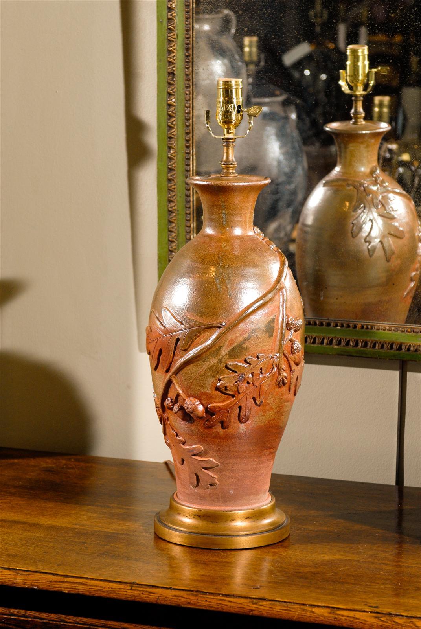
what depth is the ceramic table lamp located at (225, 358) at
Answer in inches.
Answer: Roughly 58.3 inches.
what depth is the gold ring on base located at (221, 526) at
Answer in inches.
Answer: Roughly 60.8 inches.
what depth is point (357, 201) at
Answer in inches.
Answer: Roughly 67.8 inches.
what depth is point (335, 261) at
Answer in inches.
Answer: Roughly 68.4 inches.
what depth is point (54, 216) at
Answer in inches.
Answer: Roughly 75.3 inches.
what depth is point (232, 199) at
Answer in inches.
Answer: Roughly 59.9 inches.
